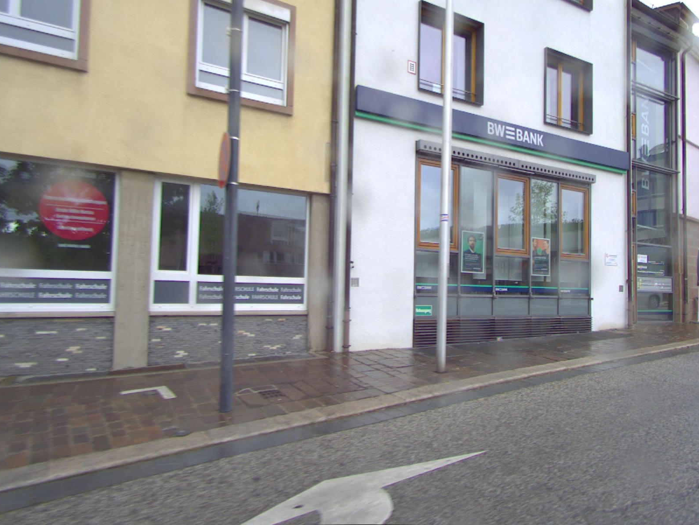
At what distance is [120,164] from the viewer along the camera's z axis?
665 centimetres

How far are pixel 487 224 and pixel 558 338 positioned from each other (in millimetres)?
2795

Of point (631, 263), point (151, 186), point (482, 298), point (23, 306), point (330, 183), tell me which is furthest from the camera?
point (631, 263)

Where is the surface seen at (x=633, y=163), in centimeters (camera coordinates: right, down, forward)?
(855, -285, 1262)

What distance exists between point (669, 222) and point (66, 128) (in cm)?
1583

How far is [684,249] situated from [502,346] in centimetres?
994

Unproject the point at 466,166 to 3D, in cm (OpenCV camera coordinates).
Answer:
(259, -203, 941)

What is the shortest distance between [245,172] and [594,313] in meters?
9.09

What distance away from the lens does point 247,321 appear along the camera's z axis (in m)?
7.49

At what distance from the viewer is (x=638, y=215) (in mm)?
12997

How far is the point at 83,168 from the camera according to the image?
721 cm

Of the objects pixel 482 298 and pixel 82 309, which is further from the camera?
pixel 482 298

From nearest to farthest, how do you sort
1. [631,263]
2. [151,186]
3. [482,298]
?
[151,186] → [482,298] → [631,263]

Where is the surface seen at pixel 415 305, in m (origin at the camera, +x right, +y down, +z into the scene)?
(1.31, 0.82, 8.52)

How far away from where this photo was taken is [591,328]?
33.7ft

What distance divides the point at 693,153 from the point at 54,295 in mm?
18597

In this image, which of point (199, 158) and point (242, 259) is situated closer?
point (199, 158)

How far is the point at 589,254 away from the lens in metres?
10.7

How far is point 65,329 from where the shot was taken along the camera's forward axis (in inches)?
252

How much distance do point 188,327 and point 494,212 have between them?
6.62m

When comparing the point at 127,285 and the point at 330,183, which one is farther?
the point at 330,183

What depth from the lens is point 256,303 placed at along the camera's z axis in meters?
7.62

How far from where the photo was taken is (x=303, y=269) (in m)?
8.05
